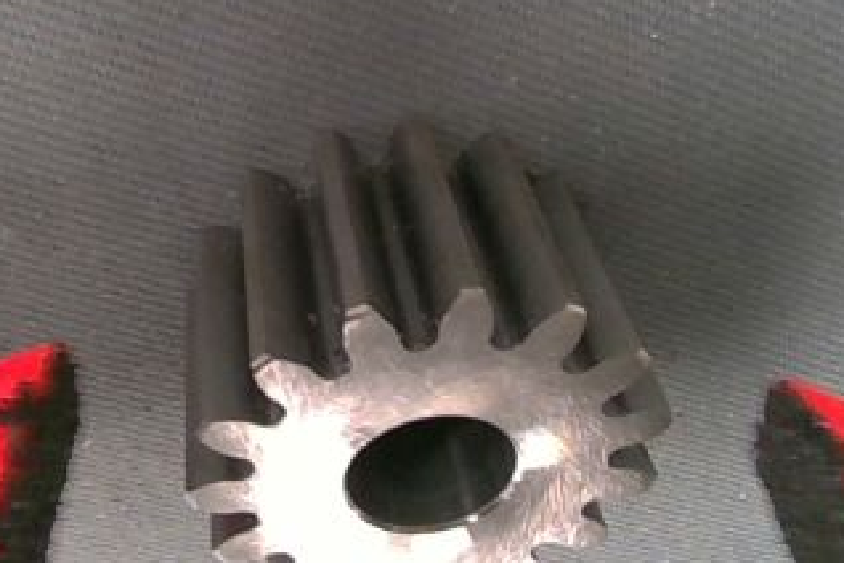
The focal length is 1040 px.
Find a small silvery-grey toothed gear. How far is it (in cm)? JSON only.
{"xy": [423, 375], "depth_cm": 8.1}
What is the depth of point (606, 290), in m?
0.089
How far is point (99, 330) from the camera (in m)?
0.107
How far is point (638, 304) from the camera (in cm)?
11.4
